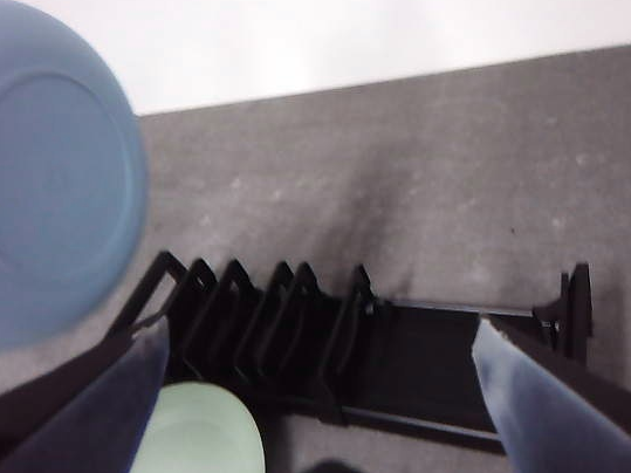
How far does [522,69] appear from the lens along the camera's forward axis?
0.656 meters

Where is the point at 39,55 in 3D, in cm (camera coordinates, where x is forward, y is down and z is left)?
(27.4, -9.4, 14.3)

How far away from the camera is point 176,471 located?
1.530 feet

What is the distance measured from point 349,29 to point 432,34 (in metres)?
0.115

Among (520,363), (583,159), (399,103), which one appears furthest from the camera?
(399,103)

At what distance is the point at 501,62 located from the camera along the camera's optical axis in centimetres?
68.3

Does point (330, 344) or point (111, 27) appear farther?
point (111, 27)

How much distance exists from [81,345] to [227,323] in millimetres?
231

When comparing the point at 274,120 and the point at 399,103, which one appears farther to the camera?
the point at 274,120

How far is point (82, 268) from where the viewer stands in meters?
0.301

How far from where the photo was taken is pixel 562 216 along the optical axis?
490mm

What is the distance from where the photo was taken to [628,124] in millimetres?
531

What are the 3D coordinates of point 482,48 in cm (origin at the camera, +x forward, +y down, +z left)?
(68.3, -24.6, -21.9)

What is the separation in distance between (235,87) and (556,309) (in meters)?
0.649

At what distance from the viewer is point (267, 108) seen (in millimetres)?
837

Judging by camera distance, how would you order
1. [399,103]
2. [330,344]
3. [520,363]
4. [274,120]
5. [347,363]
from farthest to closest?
[274,120] > [399,103] > [347,363] > [330,344] > [520,363]

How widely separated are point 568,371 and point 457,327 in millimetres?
361

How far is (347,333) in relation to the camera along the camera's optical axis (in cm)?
45.3

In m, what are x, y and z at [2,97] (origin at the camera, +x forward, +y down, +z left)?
(0.260, -0.068, 0.153)

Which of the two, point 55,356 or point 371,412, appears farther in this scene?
point 55,356

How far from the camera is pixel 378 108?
2.366 ft

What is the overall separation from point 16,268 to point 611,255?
0.436m

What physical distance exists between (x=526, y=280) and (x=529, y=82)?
0.295 m
